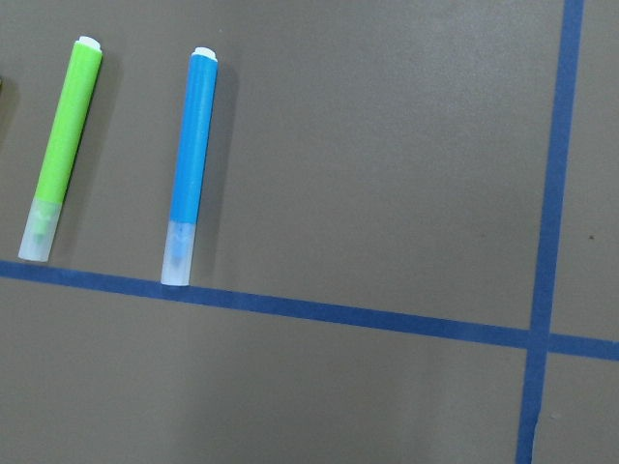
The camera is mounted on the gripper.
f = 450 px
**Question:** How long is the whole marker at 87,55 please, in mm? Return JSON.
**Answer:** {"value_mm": 132}

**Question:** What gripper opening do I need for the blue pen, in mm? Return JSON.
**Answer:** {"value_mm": 14}

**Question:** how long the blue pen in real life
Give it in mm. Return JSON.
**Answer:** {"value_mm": 133}

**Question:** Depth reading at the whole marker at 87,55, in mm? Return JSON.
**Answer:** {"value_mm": 257}

